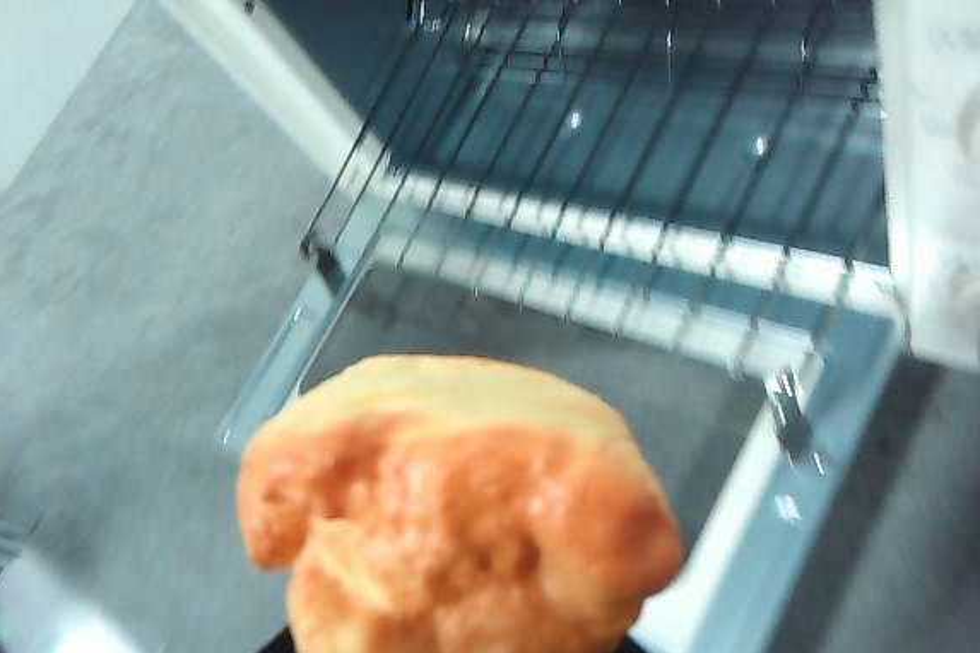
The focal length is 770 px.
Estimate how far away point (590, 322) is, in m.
0.383
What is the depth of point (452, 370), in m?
0.100
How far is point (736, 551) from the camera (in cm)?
30.5
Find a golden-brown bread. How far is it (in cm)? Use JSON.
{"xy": [459, 547], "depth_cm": 7.5}
